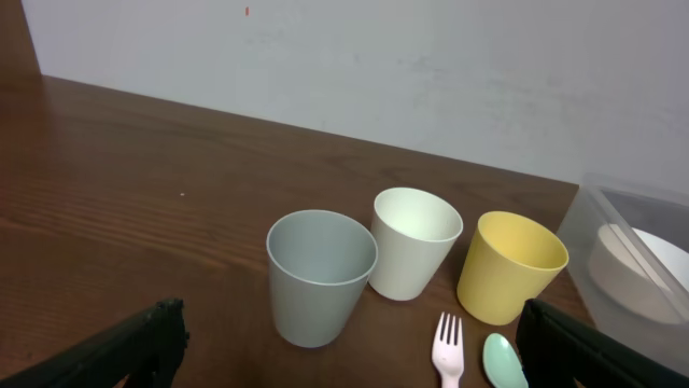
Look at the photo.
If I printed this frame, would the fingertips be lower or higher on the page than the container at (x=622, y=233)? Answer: Lower.
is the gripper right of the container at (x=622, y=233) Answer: No.
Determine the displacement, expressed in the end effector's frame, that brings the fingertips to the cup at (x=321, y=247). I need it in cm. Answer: 2.1 cm to the left, 9.4 cm down and 16.9 cm forward.
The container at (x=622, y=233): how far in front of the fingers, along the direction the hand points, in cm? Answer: Approx. 20.2 cm.
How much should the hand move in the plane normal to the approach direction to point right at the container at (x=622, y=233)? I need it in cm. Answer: 25.6 cm to the right and 10.1 cm down.
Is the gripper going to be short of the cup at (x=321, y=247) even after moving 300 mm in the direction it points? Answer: No.
